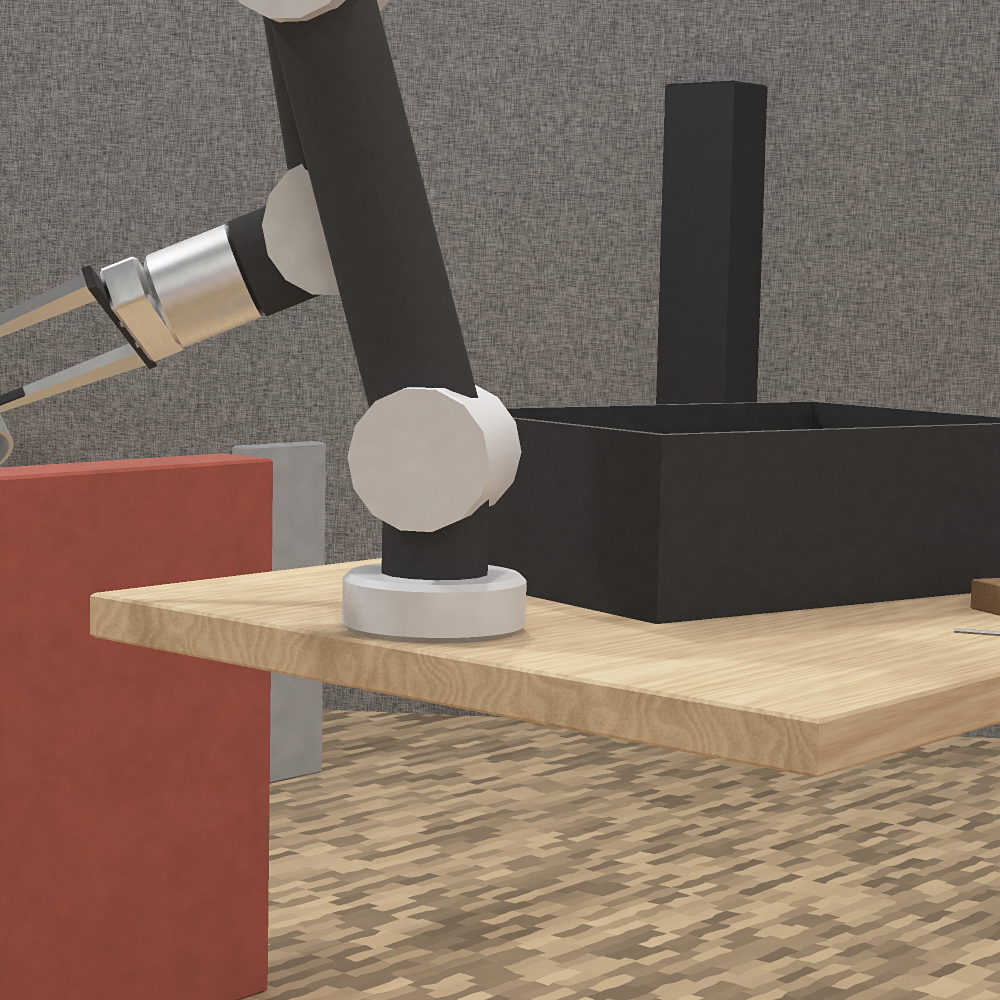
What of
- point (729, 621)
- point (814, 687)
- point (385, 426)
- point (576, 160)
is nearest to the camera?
point (814, 687)

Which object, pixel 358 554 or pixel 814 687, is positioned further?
pixel 358 554

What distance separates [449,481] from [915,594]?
0.402m

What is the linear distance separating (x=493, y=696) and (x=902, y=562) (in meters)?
0.399

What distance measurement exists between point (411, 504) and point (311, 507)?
2804 millimetres

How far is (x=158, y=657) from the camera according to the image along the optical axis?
2.684m

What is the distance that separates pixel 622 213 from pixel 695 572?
3256 mm

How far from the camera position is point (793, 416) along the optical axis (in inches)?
69.57

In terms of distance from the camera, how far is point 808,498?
1.437m

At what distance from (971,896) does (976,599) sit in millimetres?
2064

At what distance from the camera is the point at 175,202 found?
467.2 cm

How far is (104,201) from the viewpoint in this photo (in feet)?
15.383

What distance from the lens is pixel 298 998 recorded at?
9.368 ft

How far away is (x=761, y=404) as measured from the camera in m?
1.745

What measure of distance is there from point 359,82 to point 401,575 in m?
0.294

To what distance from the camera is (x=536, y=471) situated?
4.812 ft

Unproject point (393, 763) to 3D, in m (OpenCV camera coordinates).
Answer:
(-0.209, 0.516, 4.240)

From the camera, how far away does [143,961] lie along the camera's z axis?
8.882 ft

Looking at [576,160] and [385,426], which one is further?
[576,160]

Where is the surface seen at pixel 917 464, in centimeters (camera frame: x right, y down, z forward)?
(28.8, -2.5, 149.5)

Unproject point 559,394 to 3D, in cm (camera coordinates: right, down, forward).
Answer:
(12.7, -22.5, 462.5)

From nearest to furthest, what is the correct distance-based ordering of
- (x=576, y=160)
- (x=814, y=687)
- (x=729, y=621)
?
(x=814, y=687) < (x=729, y=621) < (x=576, y=160)

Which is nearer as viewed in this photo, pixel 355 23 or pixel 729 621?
pixel 355 23
